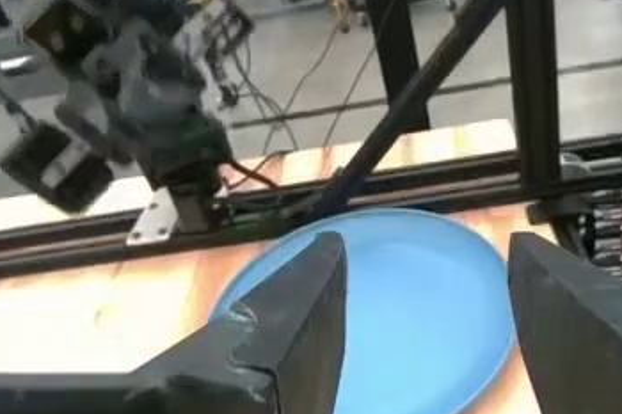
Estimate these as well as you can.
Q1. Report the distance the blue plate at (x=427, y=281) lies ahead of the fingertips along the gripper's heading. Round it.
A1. 0.36 metres

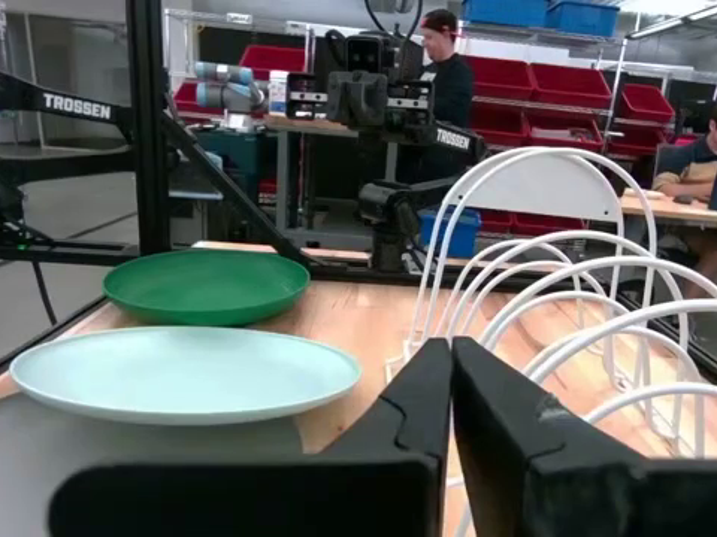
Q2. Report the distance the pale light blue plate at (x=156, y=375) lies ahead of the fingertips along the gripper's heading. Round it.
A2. 0.28 metres

